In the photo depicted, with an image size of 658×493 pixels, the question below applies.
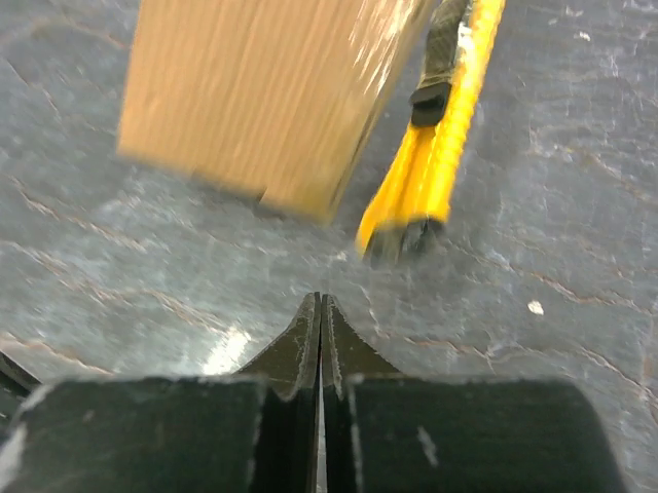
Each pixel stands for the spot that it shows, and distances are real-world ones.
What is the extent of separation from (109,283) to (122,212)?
41 mm

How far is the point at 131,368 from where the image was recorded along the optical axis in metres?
0.183

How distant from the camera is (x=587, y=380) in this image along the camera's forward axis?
181 millimetres

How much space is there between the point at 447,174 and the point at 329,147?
0.156ft

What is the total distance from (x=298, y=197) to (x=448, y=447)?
137mm

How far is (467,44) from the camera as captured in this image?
0.438 ft

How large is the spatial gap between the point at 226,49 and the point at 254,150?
0.037 meters

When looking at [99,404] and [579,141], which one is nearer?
[99,404]

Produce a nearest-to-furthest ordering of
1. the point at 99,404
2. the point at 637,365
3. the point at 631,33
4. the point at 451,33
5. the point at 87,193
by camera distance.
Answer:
1. the point at 99,404
2. the point at 451,33
3. the point at 637,365
4. the point at 87,193
5. the point at 631,33

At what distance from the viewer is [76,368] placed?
0.183m

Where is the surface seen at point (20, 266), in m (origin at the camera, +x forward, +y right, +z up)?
(0.203, -0.157, -0.010)

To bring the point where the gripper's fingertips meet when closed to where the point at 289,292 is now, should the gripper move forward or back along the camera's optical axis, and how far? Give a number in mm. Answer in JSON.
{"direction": "forward", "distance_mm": 49}

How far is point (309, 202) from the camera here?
163 millimetres

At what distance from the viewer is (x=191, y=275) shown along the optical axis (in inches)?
7.92

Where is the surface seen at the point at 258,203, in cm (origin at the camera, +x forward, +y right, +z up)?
(21.8, -3.7, 2.4)

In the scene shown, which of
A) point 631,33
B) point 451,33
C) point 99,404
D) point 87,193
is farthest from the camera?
point 631,33

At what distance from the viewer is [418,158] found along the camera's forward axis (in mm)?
137

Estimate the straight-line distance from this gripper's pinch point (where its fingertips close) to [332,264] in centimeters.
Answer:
5.6

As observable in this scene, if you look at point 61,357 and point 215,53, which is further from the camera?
point 61,357

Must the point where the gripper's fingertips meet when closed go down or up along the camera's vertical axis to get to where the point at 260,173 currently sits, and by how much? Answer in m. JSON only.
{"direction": "up", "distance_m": 0.050}

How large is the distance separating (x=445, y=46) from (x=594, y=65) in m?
0.194

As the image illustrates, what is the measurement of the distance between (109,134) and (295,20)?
0.505 feet

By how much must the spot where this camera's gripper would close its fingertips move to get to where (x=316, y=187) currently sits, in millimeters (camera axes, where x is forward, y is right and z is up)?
(11, -2, 45)

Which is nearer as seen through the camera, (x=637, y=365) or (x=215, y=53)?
(x=215, y=53)

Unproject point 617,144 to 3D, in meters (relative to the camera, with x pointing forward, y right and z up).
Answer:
(0.235, 0.171, 0.061)

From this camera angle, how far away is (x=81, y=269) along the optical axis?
20.2cm

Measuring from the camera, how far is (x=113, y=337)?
0.189 m
